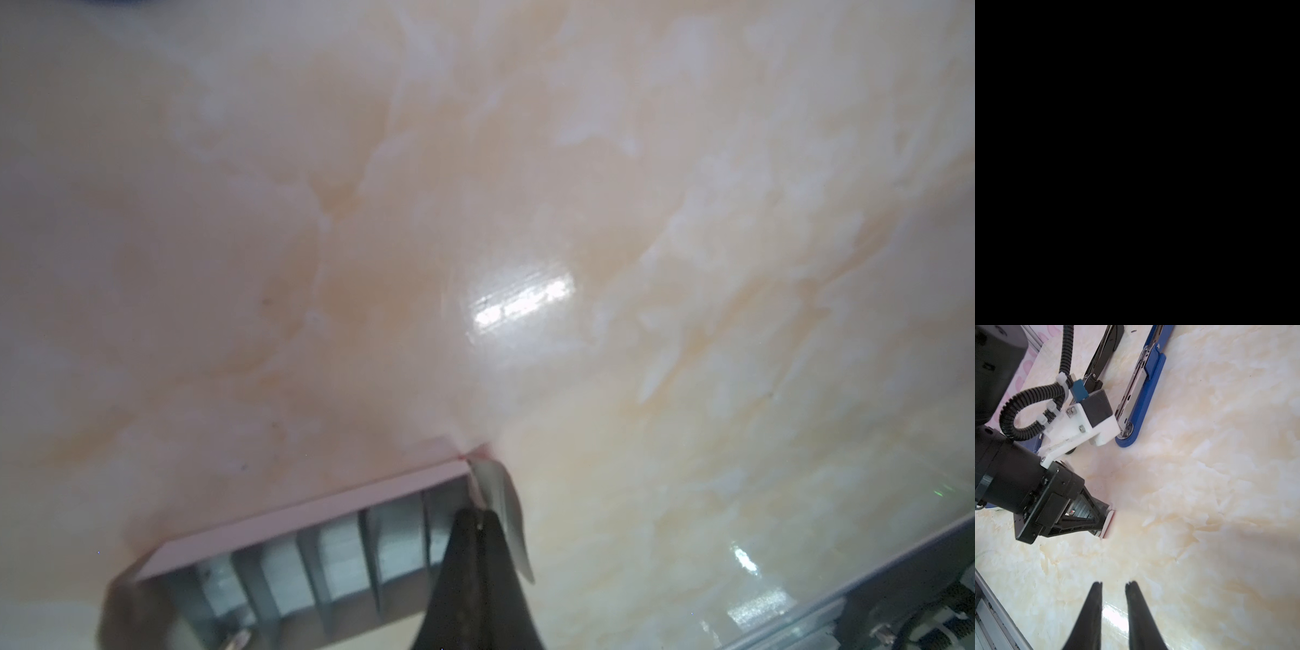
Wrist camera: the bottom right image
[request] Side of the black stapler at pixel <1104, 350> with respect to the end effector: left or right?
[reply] Left
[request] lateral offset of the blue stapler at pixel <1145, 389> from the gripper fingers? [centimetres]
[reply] Right by 5.2 centimetres
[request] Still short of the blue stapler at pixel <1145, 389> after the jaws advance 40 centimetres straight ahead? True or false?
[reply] False
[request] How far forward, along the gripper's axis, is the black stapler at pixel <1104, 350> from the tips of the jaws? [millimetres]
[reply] Roughly 373 millimetres
